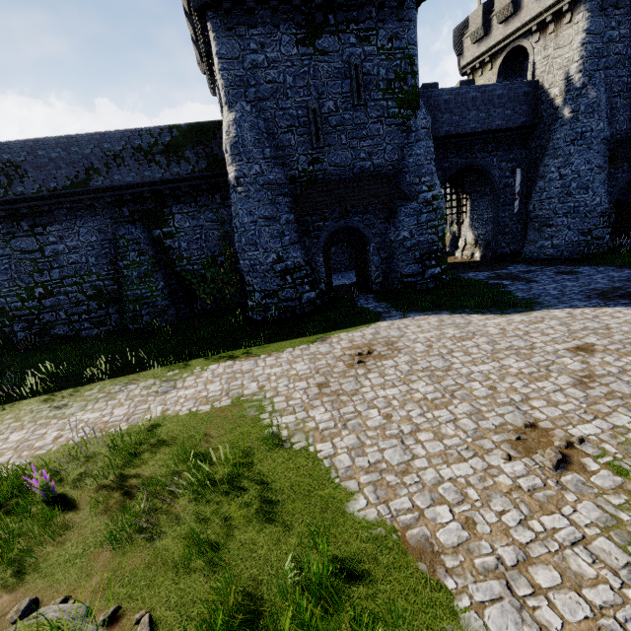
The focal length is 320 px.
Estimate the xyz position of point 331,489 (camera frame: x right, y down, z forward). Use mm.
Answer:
(291, 3118, 5652)

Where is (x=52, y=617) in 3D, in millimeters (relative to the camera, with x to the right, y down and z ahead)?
(-2407, 2769, 2891)

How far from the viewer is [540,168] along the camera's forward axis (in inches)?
824

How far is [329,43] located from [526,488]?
1841 centimetres

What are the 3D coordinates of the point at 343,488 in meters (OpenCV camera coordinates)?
(0.50, 3.09, 5.64)

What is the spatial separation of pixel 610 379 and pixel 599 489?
378cm

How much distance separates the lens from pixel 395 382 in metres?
8.64

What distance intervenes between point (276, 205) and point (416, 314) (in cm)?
852

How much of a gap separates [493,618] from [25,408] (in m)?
13.7

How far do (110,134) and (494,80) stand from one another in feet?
85.2

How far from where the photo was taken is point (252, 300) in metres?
17.0

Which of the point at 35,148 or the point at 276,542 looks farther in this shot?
the point at 35,148

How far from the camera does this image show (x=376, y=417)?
24.1ft

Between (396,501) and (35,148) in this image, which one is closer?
(396,501)

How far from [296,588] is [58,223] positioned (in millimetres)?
20434

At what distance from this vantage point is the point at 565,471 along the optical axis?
5309 mm

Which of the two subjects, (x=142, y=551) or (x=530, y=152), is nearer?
(x=142, y=551)

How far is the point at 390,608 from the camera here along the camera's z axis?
3623 mm

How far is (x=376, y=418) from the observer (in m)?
7.32

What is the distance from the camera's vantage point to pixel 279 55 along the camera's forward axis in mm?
14406

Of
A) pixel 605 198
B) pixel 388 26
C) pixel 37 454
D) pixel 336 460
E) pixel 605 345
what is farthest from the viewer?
pixel 605 198

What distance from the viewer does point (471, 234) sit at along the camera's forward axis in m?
25.5

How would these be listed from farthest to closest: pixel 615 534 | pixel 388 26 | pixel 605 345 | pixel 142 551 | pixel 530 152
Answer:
1. pixel 530 152
2. pixel 388 26
3. pixel 605 345
4. pixel 142 551
5. pixel 615 534
